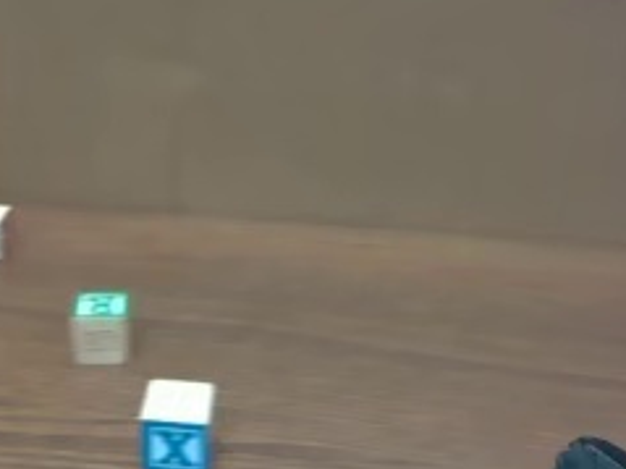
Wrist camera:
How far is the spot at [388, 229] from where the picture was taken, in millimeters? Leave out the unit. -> 650
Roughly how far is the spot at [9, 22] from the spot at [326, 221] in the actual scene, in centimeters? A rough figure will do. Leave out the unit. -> 28
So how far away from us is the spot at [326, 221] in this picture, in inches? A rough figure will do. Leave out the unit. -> 26
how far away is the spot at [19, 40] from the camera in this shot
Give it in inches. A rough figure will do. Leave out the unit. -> 24
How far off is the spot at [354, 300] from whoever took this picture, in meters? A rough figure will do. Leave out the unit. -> 0.55
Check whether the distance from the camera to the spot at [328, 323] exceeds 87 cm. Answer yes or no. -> no
